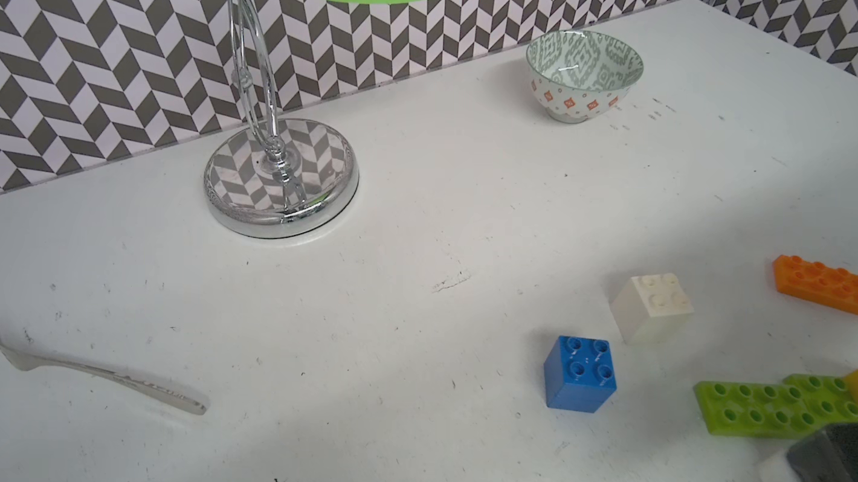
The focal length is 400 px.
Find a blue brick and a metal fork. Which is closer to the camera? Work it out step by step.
Blue brick: pixel (577, 368), depth: about 24.9 cm
Metal fork: pixel (25, 363), depth: about 28.5 cm
Compare the depths: 24.9 < 28.5
Answer: blue brick
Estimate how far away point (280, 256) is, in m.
0.34
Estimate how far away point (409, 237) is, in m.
0.35
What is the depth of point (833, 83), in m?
0.49
